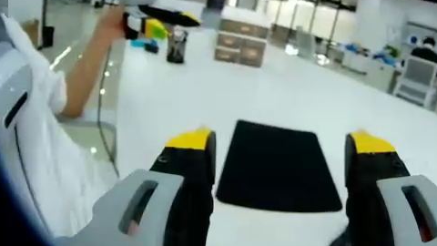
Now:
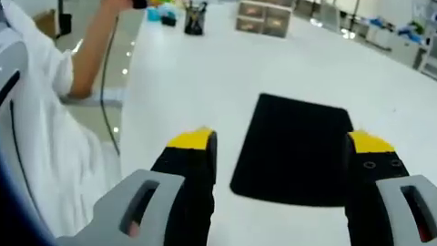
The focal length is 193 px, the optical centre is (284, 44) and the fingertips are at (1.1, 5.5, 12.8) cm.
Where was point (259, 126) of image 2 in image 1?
[239, 147]
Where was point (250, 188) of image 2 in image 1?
[236, 197]
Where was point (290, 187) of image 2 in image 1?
[270, 196]
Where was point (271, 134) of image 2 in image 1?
[249, 154]
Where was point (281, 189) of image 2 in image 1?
[262, 198]
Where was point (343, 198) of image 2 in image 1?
[325, 204]
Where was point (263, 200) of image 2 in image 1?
[249, 208]
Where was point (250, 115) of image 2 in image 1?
[230, 138]
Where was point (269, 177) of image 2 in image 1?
[250, 188]
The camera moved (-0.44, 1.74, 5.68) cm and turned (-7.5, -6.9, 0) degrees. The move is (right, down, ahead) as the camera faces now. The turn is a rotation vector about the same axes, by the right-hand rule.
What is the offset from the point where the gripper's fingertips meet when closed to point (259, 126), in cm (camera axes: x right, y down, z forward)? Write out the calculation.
In image 1: (239, 147)
Lens distortion: too large to triangulate
Depth by eye ≈ 31.6 cm
Right of the camera ≈ -4.3 cm
Down from the camera ≈ 14.4 cm
From the fingertips = (right, down, depth) - fingertips = (-4.3, 14.4, 31.6) - (1.1, 5.5, 12.8) = (-5.4, 8.9, 18.8) cm
Would the fingertips close on that exact spot? no
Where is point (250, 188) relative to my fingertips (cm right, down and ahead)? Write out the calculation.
In image 1: (236, 197)
Lens distortion: too large to triangulate
Depth by eye ≈ 19.1 cm
Right of the camera ≈ -4.2 cm
Down from the camera ≈ 18.1 cm
From the fingertips = (right, down, depth) - fingertips = (-4.2, 18.1, 19.1) - (1.1, 5.5, 12.8) = (-5.3, 12.6, 6.3) cm
Would the fingertips close on that exact spot? no
